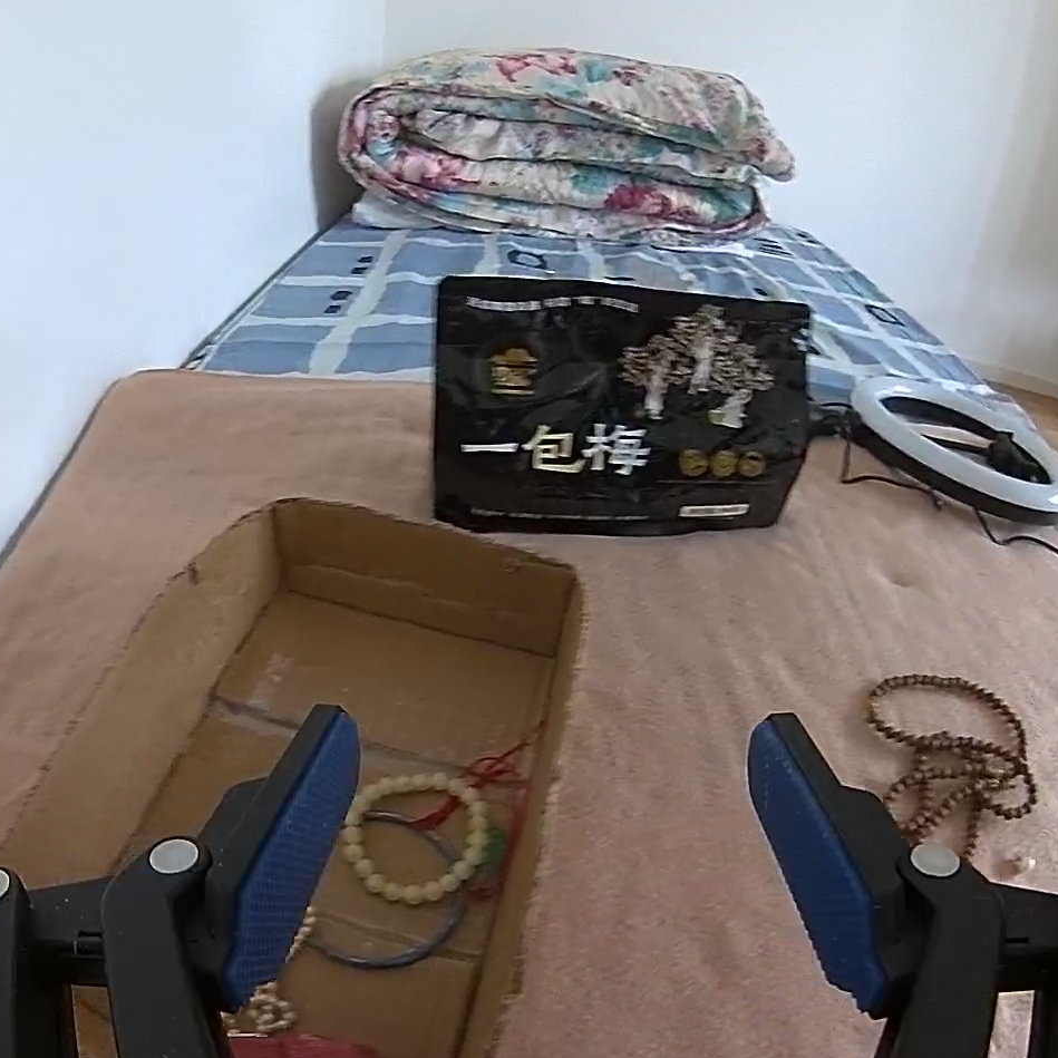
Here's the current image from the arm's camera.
Can the hand, opened 3.2 in, get around the black snack bag? Reply YES or NO.

NO

the depth at the cardboard box at pixel [447, 641] in inches? Leave out the unit.

13.5

Work out how far the black snack bag is from the camera's viewpoint. Measure in inches. Leave out the unit.

15.8

